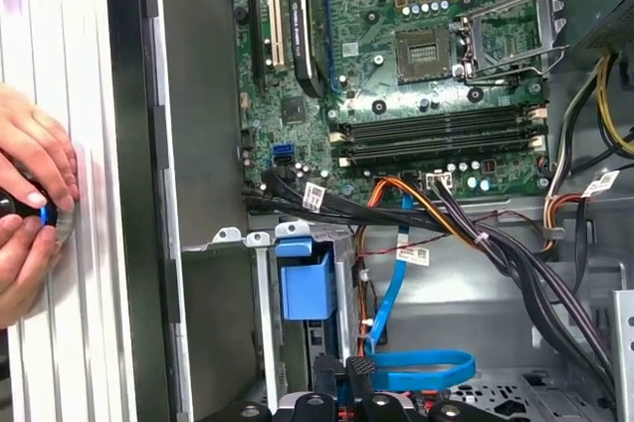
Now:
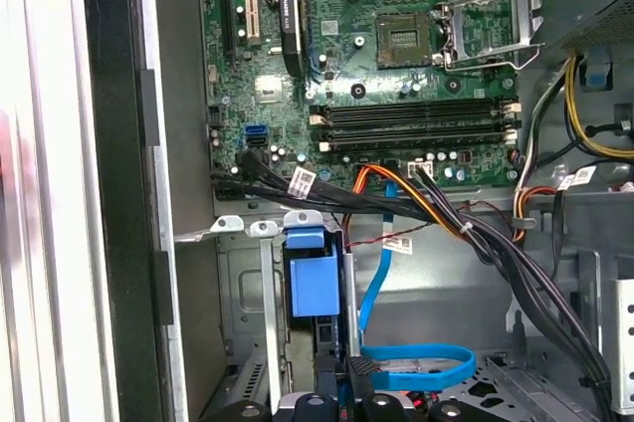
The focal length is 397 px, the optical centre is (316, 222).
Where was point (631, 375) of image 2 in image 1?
out of view
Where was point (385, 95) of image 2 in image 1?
[406, 109]
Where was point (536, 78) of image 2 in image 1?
[569, 80]
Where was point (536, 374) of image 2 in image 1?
[576, 396]
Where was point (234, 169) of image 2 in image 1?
[263, 186]
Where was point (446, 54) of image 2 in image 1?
[467, 64]
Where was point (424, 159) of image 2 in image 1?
[443, 170]
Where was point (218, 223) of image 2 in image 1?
[219, 234]
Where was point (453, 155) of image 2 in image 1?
[475, 165]
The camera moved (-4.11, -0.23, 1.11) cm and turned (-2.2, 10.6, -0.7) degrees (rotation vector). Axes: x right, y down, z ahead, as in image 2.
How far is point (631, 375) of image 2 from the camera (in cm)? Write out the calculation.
Match in image 1: out of view, so can't triangulate
Estimated depth ≈ 17.6 cm
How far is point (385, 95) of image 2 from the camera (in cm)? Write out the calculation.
Match in image 1: (406, 109)
Lens distortion: small
With the camera's turn undone = (406, 109) rotated by (2.2, -10.6, 0.7) degrees = (333, 96)
Shift in x = 333 − 385 = -52 px
Pixels from centre = 333 − 316 = 17 px
Depth = (focal length × move right − pixels from centre × move ahead) / shift = (397 × (-4.11) − 17 × 1.11) / (-52) = (-1631.67 − 18.87) / (-52) = -1650.54 / (-52) = 31.7 cm
